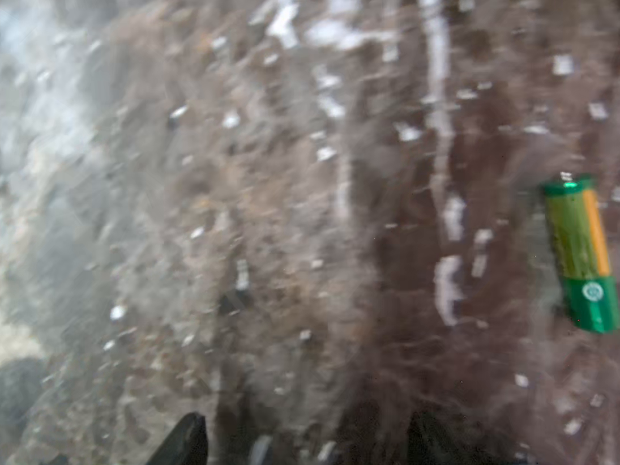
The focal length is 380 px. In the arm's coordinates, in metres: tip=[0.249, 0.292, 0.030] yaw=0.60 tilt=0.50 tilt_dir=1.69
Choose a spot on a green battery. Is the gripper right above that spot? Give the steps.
Green battery: at (578, 239)
Where the gripper would land: (290, 391)
Offset right in the picture: about 0.094 m
Offset up in the picture: about 0.041 m
Picture right, in the arm's axes = (cos(yaw), sin(yaw)) = (cos(0.60), sin(0.60)) = (0.825, 0.565)
Picture up, in the arm's axes = (-sin(yaw), cos(yaw)) = (-0.565, 0.825)
Move = offset right * picture right + offset up * picture up = 0.094 * (0.825, 0.565) + 0.041 * (-0.565, 0.825) = (0.054, 0.087) m
Target = tip + move = (0.249, 0.292) + (0.054, 0.087) = (0.303, 0.379) m
Length of the move = sqrt(0.054^2 + 0.087^2) = 0.102 m
Lined up (within 0.02 m)? 0.102 >= 0.02, so no
